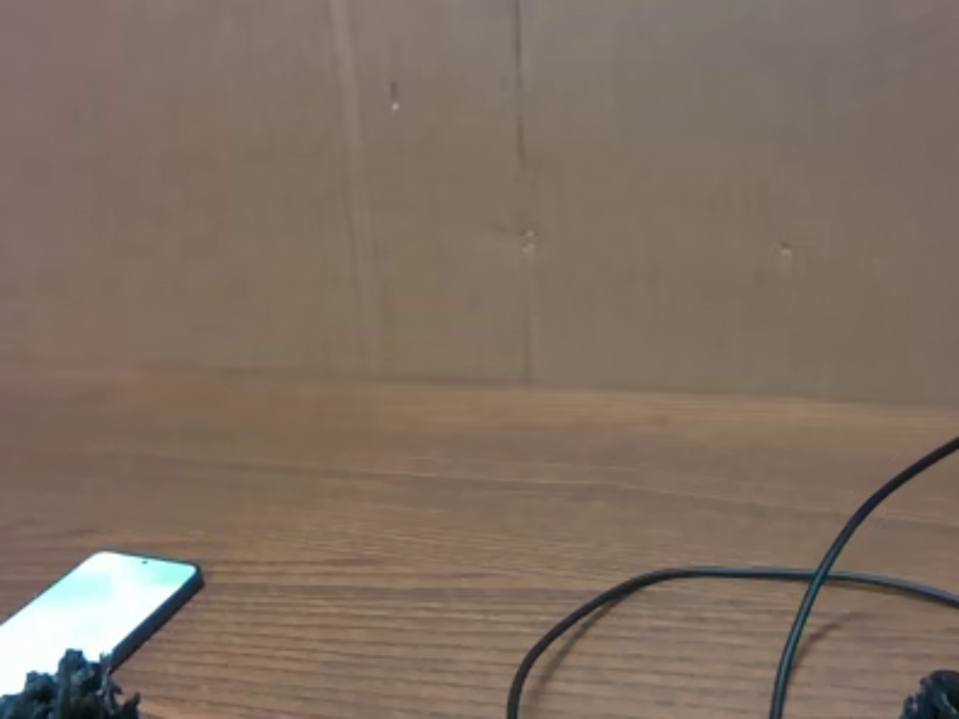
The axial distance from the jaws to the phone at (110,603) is 25.5 cm.
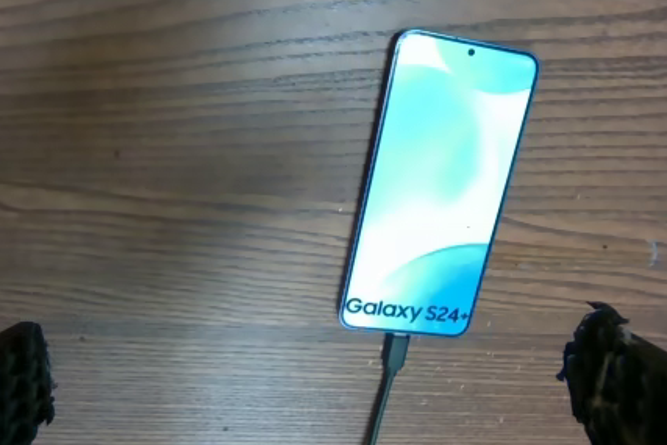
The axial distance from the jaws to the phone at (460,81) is 17.0 cm.
